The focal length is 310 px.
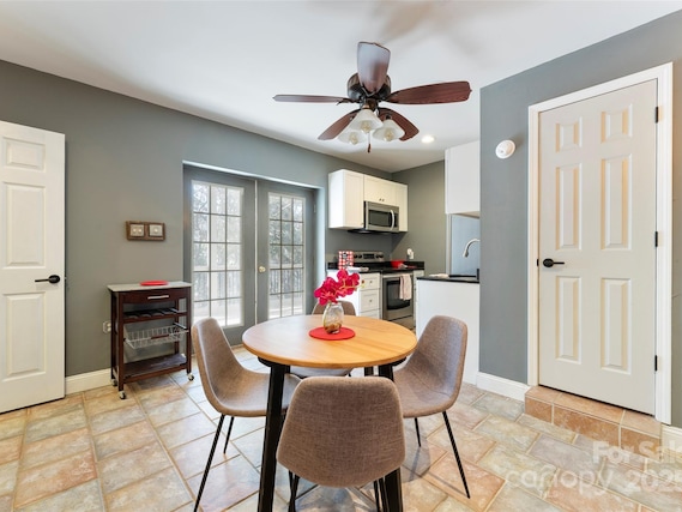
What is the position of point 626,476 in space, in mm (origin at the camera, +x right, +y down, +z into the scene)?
(1448, 1122, 1613)

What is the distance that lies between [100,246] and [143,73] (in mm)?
1448

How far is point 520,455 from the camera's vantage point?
1769 millimetres

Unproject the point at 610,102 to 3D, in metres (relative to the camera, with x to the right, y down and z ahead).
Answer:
(1.74, -0.99, 2.05)

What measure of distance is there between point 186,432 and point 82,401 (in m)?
1.06

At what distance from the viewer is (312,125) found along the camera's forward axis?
11.1 ft

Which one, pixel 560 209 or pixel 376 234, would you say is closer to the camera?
pixel 560 209

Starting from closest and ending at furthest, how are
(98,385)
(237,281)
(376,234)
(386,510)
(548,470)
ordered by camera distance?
(386,510)
(548,470)
(98,385)
(237,281)
(376,234)

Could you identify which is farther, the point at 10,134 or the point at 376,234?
the point at 376,234

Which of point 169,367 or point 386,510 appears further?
point 169,367

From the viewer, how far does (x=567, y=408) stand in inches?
81.1

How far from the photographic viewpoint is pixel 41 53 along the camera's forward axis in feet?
6.95

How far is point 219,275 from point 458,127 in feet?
10.3

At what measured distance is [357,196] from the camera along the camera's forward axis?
4359mm

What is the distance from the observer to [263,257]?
388 centimetres

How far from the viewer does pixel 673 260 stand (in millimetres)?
1838

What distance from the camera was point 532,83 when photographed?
236 centimetres

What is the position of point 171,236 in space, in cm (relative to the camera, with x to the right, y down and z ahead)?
(-166, -19, 299)

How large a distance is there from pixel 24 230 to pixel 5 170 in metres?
0.43

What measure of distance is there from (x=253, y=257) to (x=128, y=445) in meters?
2.28

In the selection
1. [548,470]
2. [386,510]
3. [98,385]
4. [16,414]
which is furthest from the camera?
[98,385]

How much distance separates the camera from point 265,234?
3892 mm

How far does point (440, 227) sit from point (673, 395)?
323 centimetres
